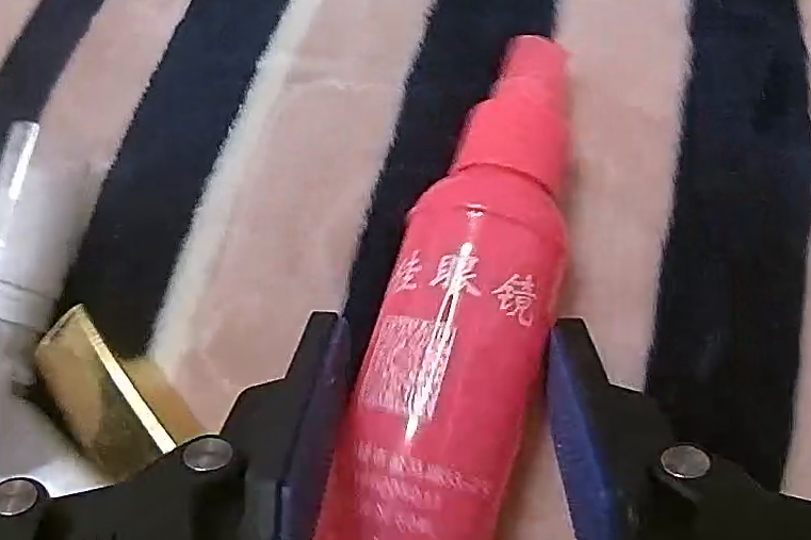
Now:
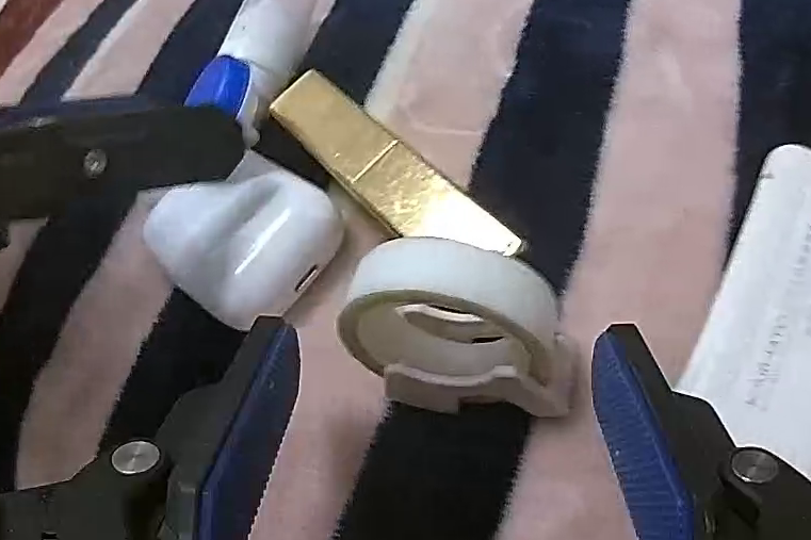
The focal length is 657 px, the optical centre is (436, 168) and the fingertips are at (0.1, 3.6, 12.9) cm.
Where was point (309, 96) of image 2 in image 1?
[73, 360]
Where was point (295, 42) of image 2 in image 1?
[67, 229]
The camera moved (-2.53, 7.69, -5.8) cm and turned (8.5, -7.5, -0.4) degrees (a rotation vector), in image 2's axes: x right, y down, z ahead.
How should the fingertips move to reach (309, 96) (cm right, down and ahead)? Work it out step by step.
Match in image 1: (73, 360)
Lens distortion: significant, but it mostly cancels in the depth
With the camera's turn undone = (73, 360) rotated by (-8.5, 7.5, 0.4) degrees = (161, 453)
Parallax in y = 453 - 96 = 357 px
Pixels from centre = 453 - 168 = 285 px
Depth = (focal length * move down - pixels from centre * move ahead) / parallax = (657 * 7.69 - 285 * (-5.8)) / 357 = (5052.33 - (-1653)) / 357 = 6705.33 / 357 = 18.8 cm
Right of the camera = (x - centre x) * depth / focal length = (309 - 436) * 18.8 / 657 = -3.6 cm
Down from the camera = (y - centre y) * depth / focal length = (96 - 168) * 18.8 / 657 = -2.1 cm
From the fingertips = (right, down, depth) - fingertips = (-3.6, -2.1, 18.8) - (0.1, 3.6, 12.9) = (-3.7, -5.7, 5.9) cm
Between the fingers? no
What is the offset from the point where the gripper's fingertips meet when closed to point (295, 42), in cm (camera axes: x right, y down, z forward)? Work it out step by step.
Match in image 1: (67, 229)
Lens distortion: significant, but it mostly cancels in the depth
With the camera's turn undone = (67, 229) rotated by (-8.5, 7.5, 0.4) degrees = (165, 320)
Parallax in y = 320 - 42 = 278 px
Pixels from centre = 320 - 168 = 152 px
Depth = (focal length * move down - pixels from centre * move ahead) / parallax = (657 * 7.69 - 152 * (-5.8)) / 278 = (5052.33 - (-881.6)) / 278 = 5933.93 / 278 = 21.3 cm
Right of the camera: about -4.7 cm
Down from the camera: about -4.2 cm
From the fingertips = (right, down, depth) - fingertips = (-4.7, -4.2, 21.3) - (0.1, 3.6, 12.9) = (-4.8, -7.8, 8.4) cm
Between the fingers? no
